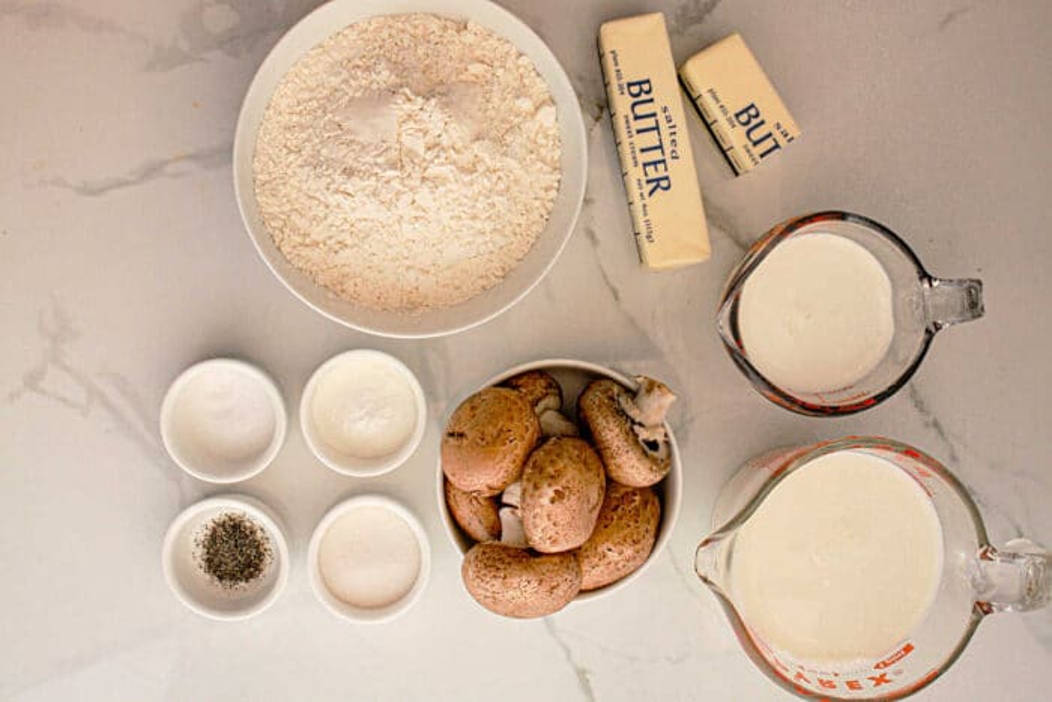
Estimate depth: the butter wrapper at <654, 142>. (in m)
About 0.599 meters.
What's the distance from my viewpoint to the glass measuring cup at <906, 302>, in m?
About 0.583 meters.
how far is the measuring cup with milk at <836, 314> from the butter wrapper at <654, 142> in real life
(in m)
About 0.118 meters.
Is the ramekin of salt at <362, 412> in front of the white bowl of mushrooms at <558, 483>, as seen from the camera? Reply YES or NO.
NO.
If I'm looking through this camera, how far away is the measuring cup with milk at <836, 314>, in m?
About 0.585 meters.
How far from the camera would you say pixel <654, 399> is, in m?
About 0.549 meters.
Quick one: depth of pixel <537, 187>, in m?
About 0.594 meters.
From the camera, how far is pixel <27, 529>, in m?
About 0.639 meters.
